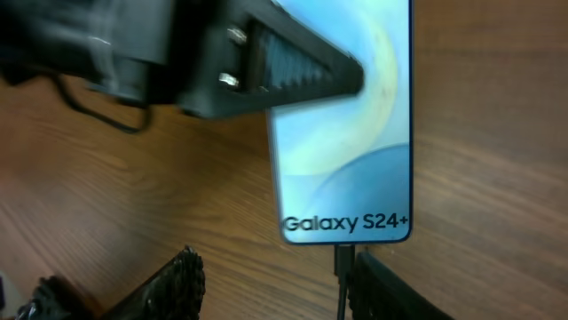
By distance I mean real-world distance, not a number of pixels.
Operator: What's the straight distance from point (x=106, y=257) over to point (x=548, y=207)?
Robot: roughly 0.504 m
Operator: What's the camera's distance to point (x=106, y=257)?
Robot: roughly 0.406 m
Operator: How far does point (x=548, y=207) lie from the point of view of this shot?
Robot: roughly 0.228 m
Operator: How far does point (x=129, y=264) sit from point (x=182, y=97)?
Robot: roughly 0.348 m
